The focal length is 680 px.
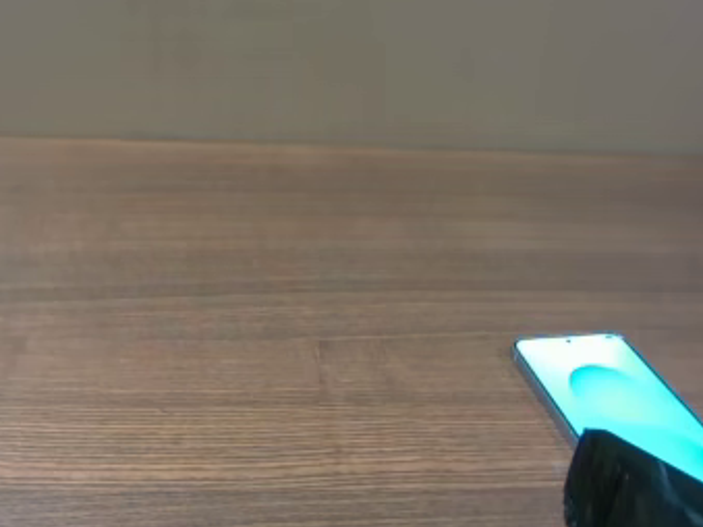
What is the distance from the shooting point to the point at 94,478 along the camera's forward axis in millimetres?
289

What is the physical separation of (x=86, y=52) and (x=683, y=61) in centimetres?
54.8

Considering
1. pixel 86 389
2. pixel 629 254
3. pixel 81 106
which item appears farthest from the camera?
pixel 81 106

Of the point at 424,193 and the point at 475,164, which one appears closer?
the point at 424,193

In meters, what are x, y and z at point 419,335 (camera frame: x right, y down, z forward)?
(0.039, 0.042, 0.411)

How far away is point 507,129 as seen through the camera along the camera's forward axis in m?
0.669

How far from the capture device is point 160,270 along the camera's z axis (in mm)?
426

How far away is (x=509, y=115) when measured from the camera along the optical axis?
0.660 metres

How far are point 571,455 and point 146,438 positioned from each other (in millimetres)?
205

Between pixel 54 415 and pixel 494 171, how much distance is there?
1.459 feet

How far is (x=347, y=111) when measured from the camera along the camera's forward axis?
2.046 feet

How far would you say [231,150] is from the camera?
23.48 inches

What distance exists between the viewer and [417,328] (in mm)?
415

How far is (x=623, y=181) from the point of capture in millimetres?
645

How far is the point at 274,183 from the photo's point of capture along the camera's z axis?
55.5cm

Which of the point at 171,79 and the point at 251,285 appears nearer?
the point at 251,285

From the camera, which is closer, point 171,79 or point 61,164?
point 61,164

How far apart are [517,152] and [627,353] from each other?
12.20 inches

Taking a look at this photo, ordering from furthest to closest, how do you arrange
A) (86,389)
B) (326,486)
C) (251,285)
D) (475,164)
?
(475,164), (251,285), (86,389), (326,486)

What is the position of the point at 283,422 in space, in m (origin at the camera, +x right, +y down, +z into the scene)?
(-0.035, 0.078, 0.335)

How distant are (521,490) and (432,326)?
0.388ft

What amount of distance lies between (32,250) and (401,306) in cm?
24.6

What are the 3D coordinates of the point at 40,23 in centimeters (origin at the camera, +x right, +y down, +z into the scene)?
(-26.0, -20.1, 52.3)
